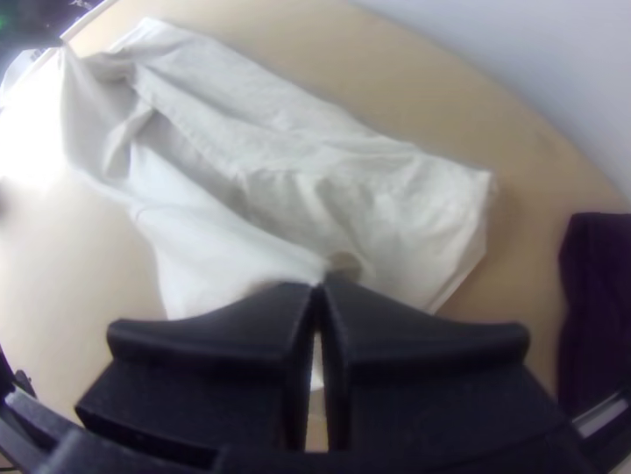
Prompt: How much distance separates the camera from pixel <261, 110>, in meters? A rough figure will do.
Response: Pixel <261, 110> sits about 0.30 m away.

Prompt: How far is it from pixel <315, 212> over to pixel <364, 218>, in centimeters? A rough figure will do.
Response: Looks like 4 cm.

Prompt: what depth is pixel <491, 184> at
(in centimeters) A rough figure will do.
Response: Maybe 23 cm.

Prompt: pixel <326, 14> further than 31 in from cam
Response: No

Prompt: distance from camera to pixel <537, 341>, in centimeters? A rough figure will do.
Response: Roughly 22 cm from the viewpoint.

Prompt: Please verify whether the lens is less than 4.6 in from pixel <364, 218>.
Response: No

